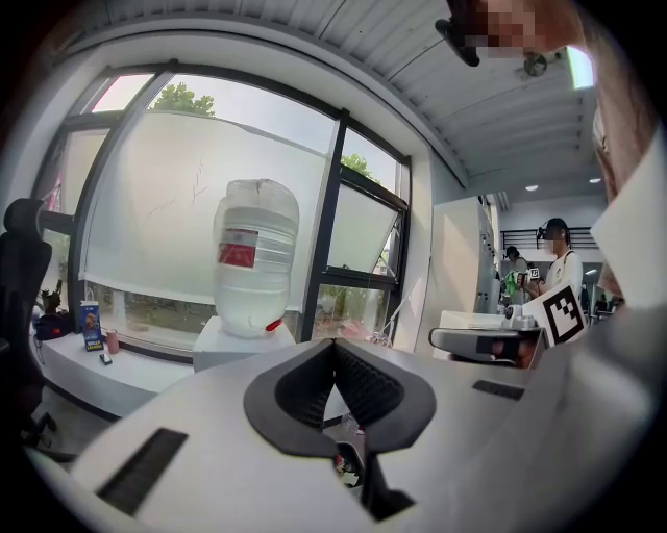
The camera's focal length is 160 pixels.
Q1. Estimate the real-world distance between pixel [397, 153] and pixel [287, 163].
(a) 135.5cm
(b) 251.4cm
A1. a

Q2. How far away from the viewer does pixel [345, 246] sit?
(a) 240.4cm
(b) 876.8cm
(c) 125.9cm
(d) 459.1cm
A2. c

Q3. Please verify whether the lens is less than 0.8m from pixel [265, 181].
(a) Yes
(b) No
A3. a

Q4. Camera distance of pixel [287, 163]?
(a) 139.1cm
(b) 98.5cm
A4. b

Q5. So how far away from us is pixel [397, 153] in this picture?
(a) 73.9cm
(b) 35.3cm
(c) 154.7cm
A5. c

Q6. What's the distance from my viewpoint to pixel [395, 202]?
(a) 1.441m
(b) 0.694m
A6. a

